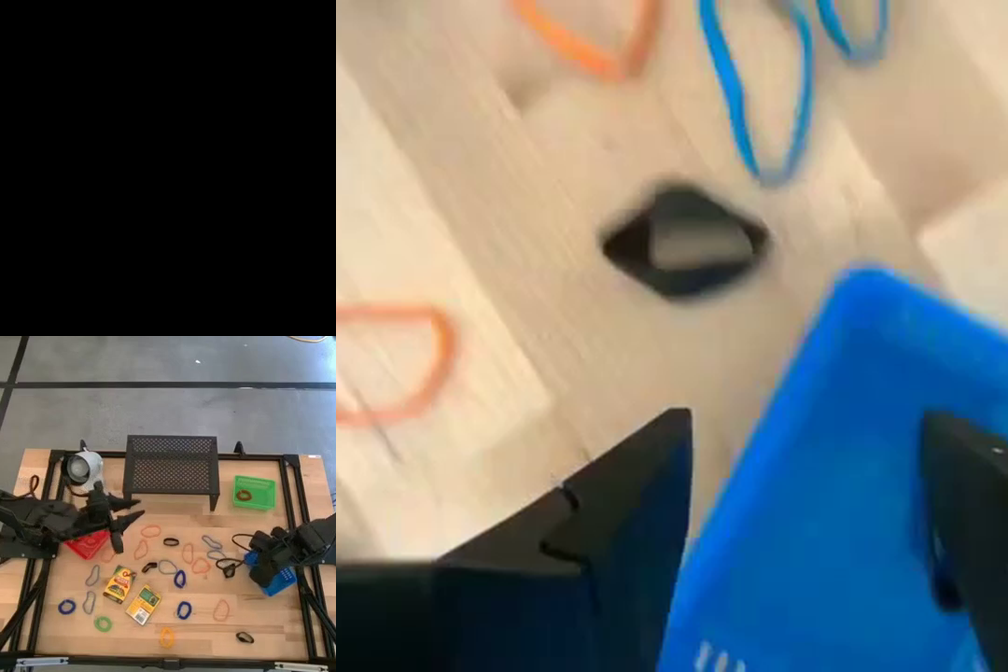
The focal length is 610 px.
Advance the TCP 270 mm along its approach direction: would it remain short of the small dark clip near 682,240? No.
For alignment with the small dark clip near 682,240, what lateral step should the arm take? 37 mm to the left or so.
